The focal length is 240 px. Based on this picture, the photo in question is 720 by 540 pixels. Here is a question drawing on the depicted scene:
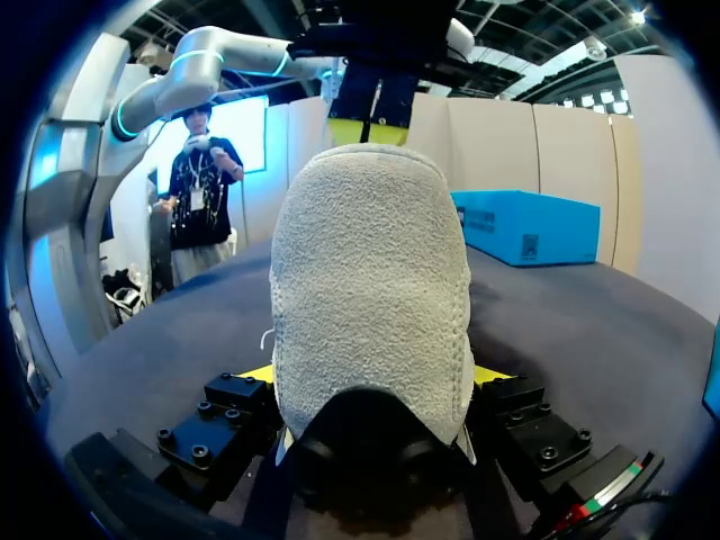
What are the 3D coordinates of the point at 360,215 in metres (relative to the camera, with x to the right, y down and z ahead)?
(-0.005, -0.019, 0.072)

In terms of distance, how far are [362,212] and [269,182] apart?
6.375 feet

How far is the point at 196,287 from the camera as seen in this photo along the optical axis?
33.3 cm

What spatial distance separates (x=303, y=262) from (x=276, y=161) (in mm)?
2016

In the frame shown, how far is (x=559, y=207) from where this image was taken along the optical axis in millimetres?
353

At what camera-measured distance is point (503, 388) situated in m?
0.07

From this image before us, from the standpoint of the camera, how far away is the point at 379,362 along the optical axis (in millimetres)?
65

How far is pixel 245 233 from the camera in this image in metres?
1.63

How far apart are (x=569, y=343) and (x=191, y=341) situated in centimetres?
36.6

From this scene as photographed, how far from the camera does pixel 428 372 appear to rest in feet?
0.21

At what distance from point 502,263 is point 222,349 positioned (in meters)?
0.46

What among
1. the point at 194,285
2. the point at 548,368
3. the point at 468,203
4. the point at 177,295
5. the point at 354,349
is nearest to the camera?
the point at 354,349

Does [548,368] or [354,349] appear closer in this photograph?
[354,349]

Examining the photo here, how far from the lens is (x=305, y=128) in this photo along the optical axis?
167.5cm

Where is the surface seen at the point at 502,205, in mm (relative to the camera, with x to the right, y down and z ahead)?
(248, -140, 402)

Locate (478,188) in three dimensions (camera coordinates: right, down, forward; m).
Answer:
(0.870, -0.747, 1.772)

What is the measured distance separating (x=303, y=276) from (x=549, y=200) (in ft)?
1.55

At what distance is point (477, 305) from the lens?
0.25m

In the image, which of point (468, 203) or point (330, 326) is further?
point (468, 203)

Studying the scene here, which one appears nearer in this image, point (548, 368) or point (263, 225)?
point (548, 368)

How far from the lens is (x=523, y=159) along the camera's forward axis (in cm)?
158.1

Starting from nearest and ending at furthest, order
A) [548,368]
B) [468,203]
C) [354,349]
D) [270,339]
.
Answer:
1. [354,349]
2. [548,368]
3. [270,339]
4. [468,203]
